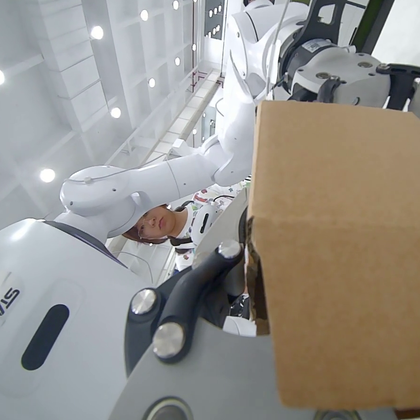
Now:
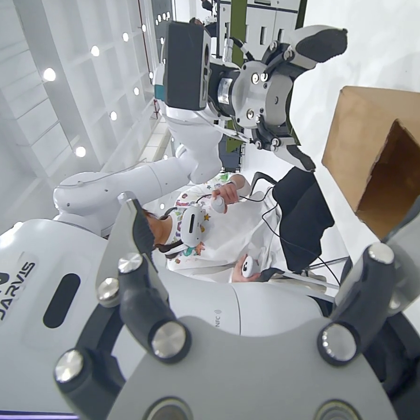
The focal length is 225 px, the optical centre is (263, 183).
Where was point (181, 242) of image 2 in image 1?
[191, 240]
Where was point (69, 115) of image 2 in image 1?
[110, 76]
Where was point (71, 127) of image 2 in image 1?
[110, 87]
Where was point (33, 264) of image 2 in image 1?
[17, 292]
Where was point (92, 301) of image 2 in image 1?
[78, 341]
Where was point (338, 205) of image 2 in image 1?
hidden
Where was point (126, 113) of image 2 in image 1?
[164, 81]
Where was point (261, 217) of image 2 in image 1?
hidden
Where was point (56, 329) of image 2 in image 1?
[35, 371]
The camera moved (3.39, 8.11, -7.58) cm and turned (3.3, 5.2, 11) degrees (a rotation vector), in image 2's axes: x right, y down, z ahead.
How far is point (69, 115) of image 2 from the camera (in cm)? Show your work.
Same point in image 1: (110, 76)
Lens distortion: too large to triangulate
Estimated depth: about 433.2 cm
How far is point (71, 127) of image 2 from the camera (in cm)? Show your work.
Same point in image 1: (110, 87)
Lens distortion: too large to triangulate
Estimated depth: about 442.8 cm
